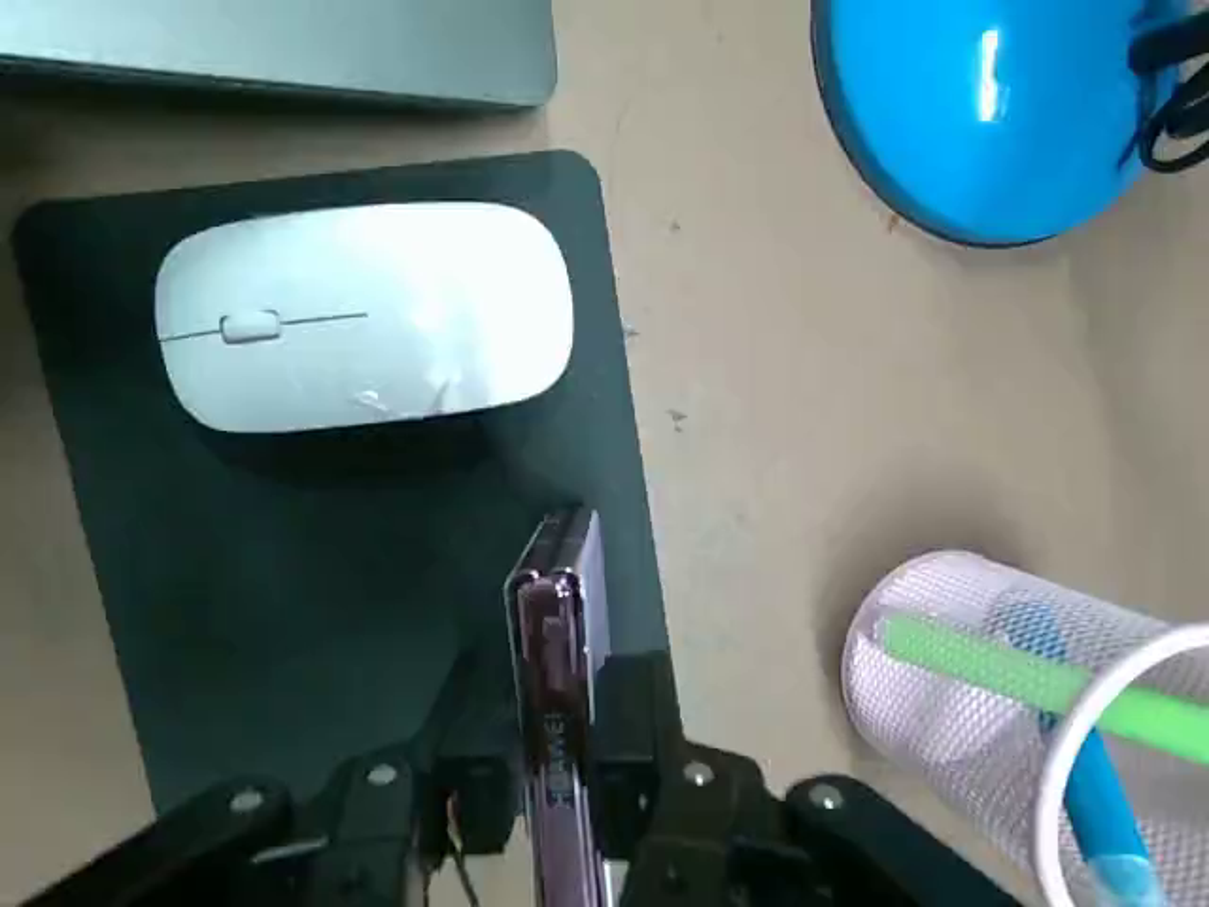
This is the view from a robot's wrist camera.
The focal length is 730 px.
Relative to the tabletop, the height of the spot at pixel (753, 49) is 0.0 cm.
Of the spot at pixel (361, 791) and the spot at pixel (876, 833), the spot at pixel (361, 791) is lower.
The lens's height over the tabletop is 23.1 cm.
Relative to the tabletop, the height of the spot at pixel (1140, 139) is 2.9 cm.
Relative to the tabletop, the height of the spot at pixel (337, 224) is 2.5 cm.
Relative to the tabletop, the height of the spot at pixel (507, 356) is 2.3 cm.
